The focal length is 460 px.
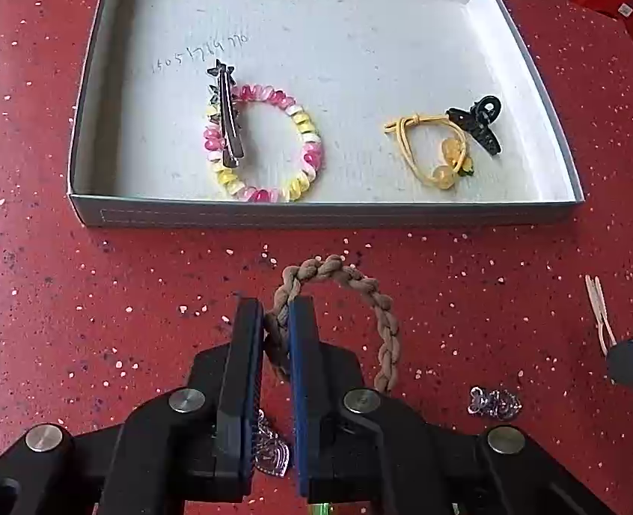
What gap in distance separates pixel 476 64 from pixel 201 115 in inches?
8.46

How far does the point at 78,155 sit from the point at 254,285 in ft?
0.33

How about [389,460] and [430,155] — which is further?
[430,155]

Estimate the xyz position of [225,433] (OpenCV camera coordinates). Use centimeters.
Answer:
(-1.5, 3.2, 7.7)

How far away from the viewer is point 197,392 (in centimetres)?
8.5

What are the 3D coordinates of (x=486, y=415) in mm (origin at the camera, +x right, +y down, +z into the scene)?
(93, 88, 230)

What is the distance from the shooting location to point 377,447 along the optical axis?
75 millimetres

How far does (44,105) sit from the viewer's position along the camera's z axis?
0.21 metres

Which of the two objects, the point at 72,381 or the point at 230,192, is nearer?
the point at 72,381

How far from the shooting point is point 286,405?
0.669 ft

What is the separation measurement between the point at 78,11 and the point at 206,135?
132mm

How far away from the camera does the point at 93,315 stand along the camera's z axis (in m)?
0.19

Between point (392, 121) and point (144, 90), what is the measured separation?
0.479ft

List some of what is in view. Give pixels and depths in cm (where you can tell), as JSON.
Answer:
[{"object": "pink-yellow bead bracelet", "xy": [298, 152]}, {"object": "yellow hair tie", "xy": [426, 148]}, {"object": "grey tray", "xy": [325, 213], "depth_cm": 21.0}, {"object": "dark star clip", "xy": [229, 114], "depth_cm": 21.8}, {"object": "brown braided hair tie", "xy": [378, 302]}]

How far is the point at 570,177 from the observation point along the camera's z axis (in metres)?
0.27

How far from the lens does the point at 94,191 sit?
0.661ft

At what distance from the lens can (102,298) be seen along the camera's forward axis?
193mm

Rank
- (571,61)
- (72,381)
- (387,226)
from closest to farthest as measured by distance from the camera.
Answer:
(72,381), (387,226), (571,61)
